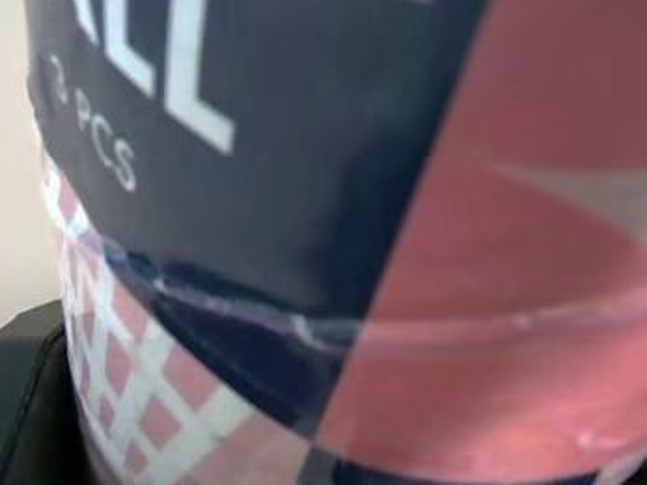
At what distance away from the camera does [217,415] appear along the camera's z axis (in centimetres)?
5.5

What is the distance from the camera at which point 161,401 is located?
5.6cm

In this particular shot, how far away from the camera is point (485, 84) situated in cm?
3.9

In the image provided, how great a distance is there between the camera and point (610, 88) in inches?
1.56

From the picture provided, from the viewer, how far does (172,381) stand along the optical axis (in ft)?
0.18

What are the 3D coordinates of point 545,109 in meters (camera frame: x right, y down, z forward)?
(0.012, -0.007, 0.040)

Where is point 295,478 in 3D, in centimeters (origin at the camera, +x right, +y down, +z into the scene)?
(-0.2, 1.8, 5.6)

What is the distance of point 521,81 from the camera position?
0.128ft

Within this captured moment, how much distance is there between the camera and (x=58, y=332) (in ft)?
0.24

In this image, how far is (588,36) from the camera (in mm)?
38

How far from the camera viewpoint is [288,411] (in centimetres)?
5.4

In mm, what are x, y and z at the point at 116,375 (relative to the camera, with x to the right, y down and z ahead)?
(-17, 11, 58)
